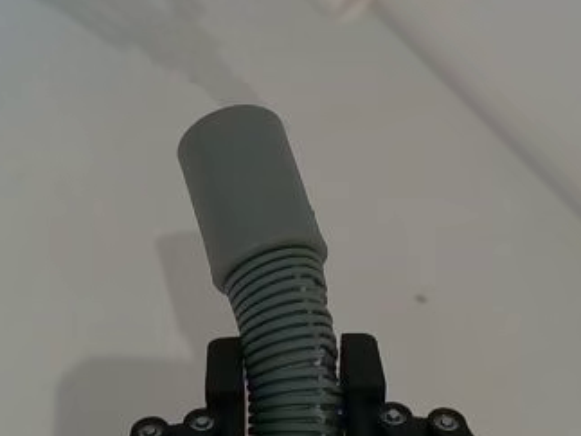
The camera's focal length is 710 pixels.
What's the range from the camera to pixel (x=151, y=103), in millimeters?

About 331 millimeters.

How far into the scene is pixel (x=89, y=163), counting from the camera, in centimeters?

29.5 centimeters, roughly.

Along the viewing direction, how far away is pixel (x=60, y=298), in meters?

The camera is 0.247 meters from pixel (x=60, y=298).

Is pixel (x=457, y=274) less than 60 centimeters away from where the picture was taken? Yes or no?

Yes

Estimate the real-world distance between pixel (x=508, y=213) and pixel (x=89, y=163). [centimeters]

20.4 centimeters or so.

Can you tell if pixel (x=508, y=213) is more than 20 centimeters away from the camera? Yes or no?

Yes

